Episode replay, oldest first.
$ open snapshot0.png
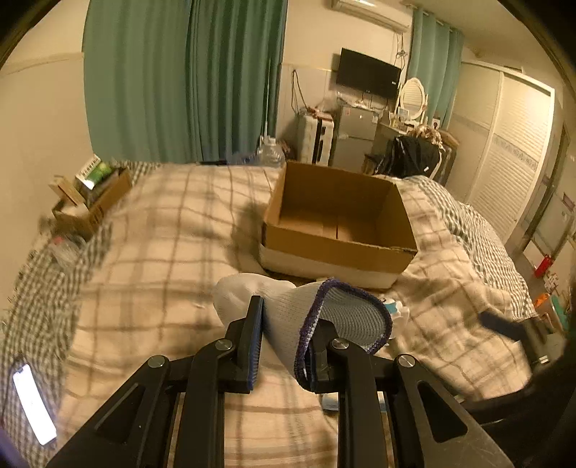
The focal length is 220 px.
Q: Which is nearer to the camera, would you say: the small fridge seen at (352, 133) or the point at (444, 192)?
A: The point at (444, 192).
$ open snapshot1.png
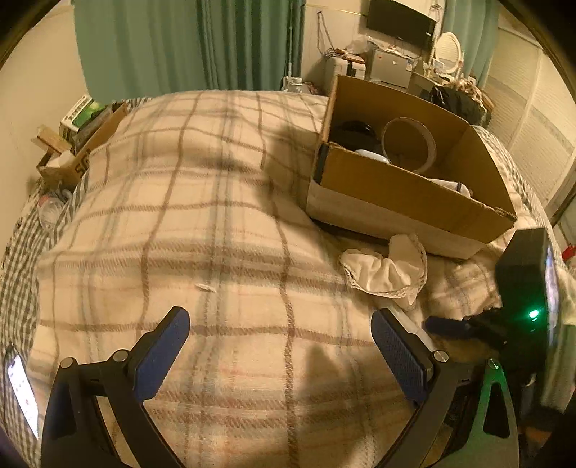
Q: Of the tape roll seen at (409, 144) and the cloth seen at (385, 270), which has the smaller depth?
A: The cloth.
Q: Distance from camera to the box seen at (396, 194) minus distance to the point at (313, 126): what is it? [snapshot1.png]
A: -6.2 in.
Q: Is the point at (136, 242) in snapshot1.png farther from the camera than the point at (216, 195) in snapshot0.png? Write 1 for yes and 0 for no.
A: 0
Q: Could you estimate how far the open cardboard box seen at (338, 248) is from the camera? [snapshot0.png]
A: 10.8 in.
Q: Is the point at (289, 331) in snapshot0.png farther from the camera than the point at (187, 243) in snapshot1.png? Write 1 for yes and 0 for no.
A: 0
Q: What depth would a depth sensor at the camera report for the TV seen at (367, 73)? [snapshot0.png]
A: 64.9 in.
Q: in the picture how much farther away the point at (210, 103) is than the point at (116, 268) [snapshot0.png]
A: 63.1 in.
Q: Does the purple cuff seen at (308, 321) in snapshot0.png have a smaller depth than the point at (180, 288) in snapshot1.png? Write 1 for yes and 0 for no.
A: 1
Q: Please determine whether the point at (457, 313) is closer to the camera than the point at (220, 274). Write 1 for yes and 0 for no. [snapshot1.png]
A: 0
